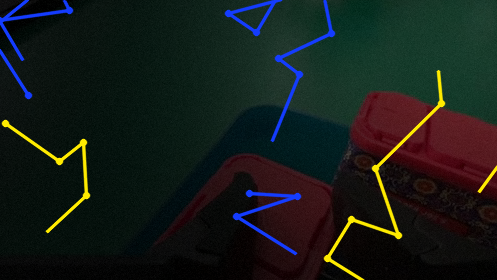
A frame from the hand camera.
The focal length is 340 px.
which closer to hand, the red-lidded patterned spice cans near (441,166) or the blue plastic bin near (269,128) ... The red-lidded patterned spice cans
